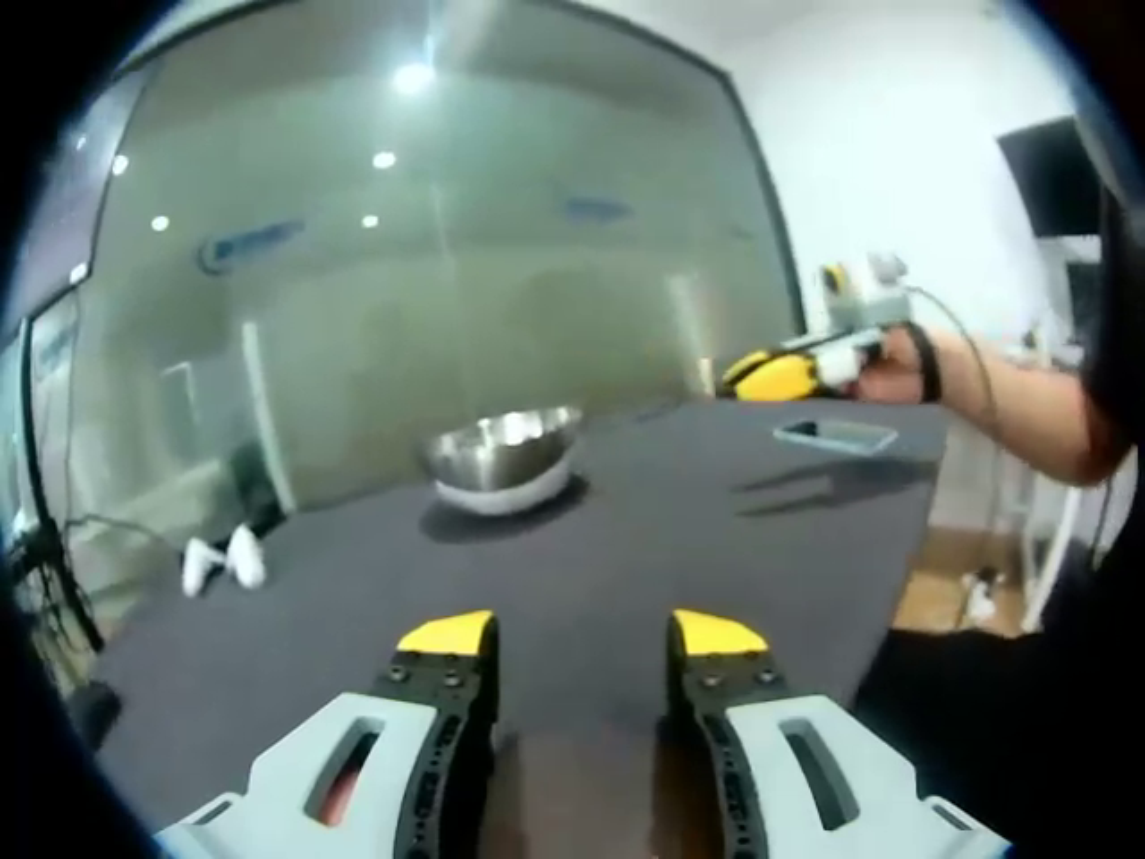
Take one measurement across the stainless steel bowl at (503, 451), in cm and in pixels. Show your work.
True size ~ 15.3 cm
Edges: (425, 468), (574, 436)
Size in pixels = sqrt((574 - 425)**2 + (468 - 436)**2) = 152 px
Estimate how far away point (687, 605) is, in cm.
20.7
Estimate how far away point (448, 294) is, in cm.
67.5
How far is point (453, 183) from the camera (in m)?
0.638
